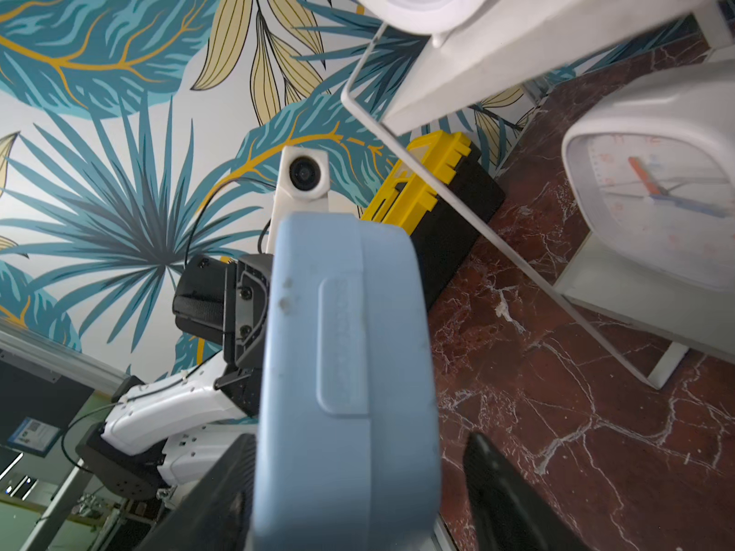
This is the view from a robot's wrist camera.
Range to the blue clock at column 344, row 381 in cm?
7.3 cm

So how far away from us is the spot at pixel column 513, row 221 in this picture in cm?
55.8 cm

At what distance from the camera does the spot at pixel column 53, row 91 appear in cm?
48.9 cm

the camera and the spot at pixel column 346, row 277 less than 14 cm apart?
yep

